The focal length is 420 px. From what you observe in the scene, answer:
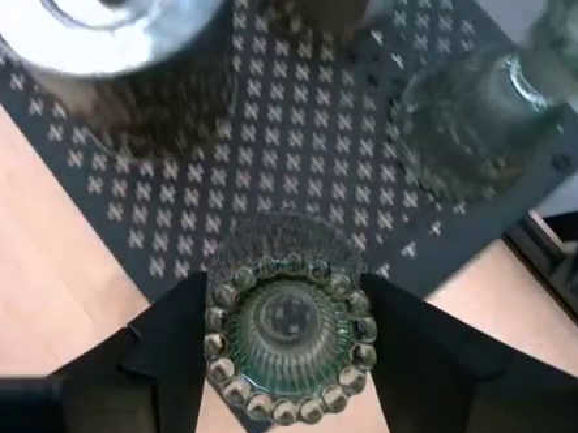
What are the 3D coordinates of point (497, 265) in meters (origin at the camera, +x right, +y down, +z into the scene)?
(0.164, 0.039, 0.350)

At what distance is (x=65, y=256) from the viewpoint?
312mm

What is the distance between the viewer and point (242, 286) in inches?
3.59

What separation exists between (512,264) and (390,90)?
0.21 meters

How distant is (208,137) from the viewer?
0.633ft

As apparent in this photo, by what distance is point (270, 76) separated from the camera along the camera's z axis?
206 millimetres

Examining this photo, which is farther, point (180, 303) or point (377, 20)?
point (377, 20)

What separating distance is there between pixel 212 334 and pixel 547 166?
191 mm

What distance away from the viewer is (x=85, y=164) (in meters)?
0.19

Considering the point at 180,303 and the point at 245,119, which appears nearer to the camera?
the point at 180,303

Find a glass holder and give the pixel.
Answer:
[286, 330]

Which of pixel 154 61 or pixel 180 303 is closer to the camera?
pixel 180 303

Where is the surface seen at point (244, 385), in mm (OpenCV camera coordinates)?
(-10, 37, 90)

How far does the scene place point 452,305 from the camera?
342mm

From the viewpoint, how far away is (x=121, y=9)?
11.3 cm

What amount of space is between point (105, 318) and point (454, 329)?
11.55 inches

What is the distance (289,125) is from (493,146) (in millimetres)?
88

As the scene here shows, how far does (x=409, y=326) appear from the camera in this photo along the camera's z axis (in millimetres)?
80
